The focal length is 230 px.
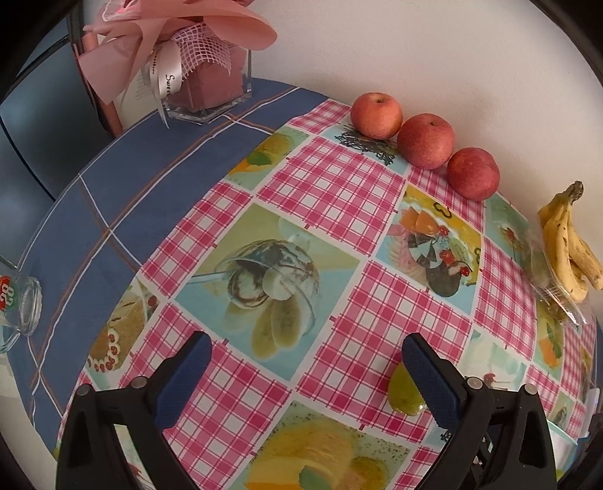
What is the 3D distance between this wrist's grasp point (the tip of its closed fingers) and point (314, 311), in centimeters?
4.6

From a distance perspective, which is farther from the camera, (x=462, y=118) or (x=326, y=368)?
(x=462, y=118)

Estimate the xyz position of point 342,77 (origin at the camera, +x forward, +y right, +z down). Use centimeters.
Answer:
(28.6, 6.2, -31.1)

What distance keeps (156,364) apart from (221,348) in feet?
0.200

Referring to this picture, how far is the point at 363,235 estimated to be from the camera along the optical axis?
20.5cm

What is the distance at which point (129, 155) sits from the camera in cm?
24.1

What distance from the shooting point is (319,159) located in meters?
0.240

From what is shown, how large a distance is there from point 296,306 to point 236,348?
5.6cm

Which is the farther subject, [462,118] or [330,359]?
[462,118]

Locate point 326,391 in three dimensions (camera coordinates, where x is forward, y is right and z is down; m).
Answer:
(0.152, 0.016, 0.093)

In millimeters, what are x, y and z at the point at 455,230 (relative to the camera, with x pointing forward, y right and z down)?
(219, 169, -40)

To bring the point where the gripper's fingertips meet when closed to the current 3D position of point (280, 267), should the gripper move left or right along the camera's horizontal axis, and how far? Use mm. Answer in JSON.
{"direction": "left", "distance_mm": 20}

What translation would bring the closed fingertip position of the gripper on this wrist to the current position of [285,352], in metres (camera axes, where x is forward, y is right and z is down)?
(0.032, -0.015, 0.030)

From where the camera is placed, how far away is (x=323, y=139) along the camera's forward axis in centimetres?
25.8

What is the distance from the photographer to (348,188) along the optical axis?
225 millimetres

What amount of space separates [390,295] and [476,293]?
10.4cm

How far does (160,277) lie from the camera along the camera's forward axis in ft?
0.577

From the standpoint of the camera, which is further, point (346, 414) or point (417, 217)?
point (417, 217)

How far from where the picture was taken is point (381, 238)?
204 mm

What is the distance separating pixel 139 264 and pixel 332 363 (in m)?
0.193

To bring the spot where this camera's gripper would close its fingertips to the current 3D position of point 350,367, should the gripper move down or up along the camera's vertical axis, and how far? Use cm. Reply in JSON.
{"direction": "down", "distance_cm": 4.3}

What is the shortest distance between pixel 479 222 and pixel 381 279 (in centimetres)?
18.4

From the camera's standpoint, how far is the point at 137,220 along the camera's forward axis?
0.198m

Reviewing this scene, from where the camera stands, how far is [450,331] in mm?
174

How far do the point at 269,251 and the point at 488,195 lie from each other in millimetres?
284

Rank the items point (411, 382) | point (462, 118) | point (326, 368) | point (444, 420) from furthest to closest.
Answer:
point (462, 118)
point (326, 368)
point (411, 382)
point (444, 420)

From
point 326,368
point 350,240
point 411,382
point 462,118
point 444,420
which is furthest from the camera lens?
point 462,118
